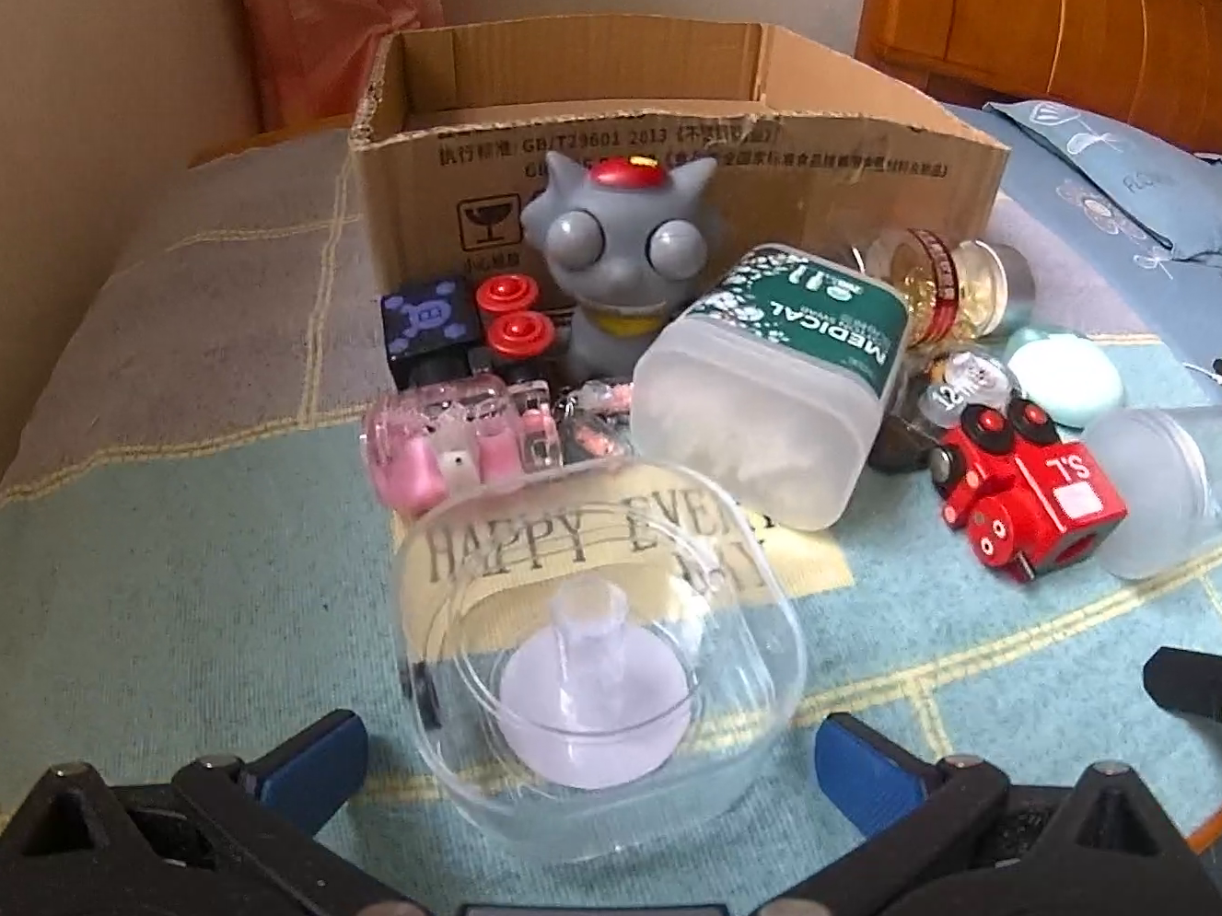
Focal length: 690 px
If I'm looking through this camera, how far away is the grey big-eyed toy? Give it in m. 0.177
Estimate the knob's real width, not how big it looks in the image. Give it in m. 0.044
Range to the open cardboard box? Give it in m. 0.209
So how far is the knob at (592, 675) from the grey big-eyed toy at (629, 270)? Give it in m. 0.108
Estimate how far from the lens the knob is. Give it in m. 0.160
